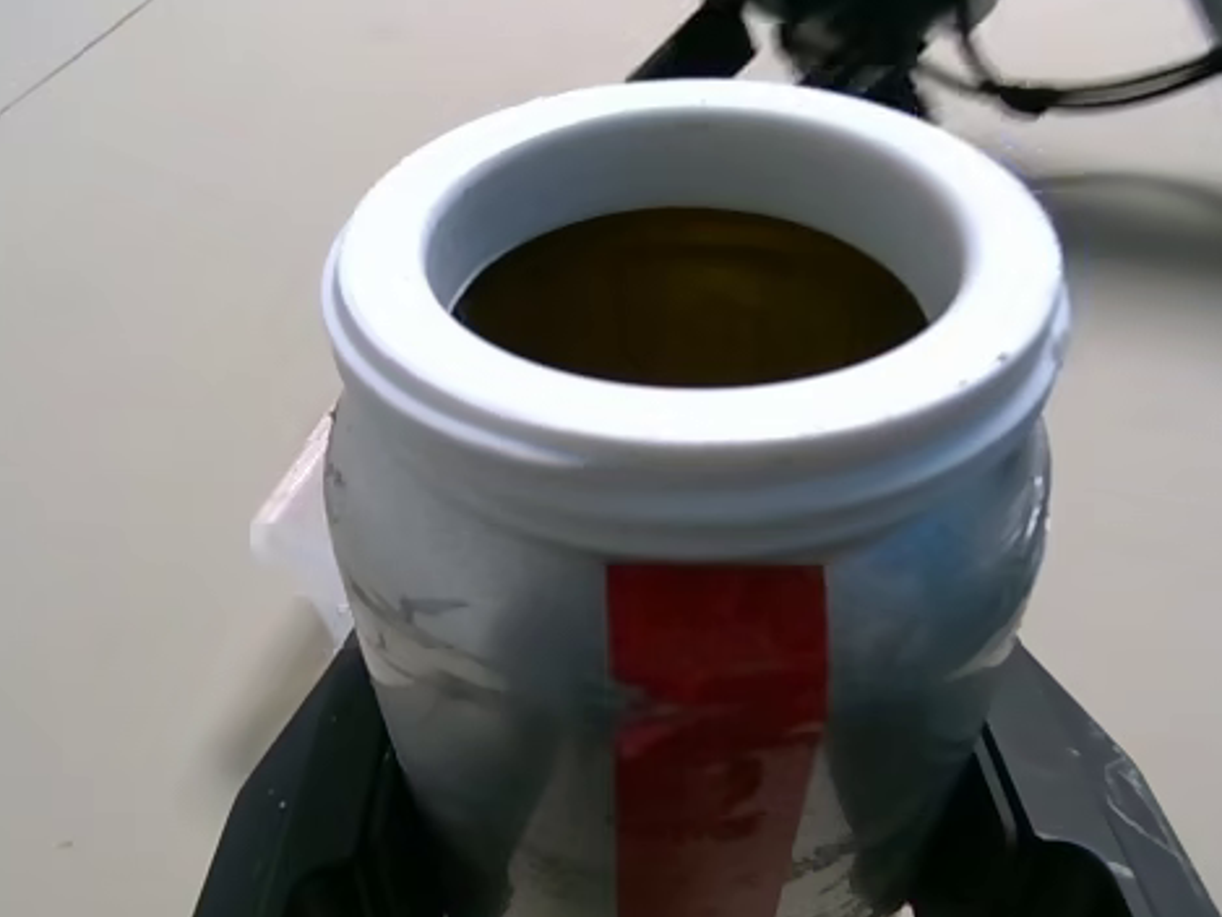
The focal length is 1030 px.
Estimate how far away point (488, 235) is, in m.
0.08
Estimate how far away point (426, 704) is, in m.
0.07
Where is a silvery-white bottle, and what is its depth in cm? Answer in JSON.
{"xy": [715, 725], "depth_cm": 6.4}
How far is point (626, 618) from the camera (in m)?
0.06
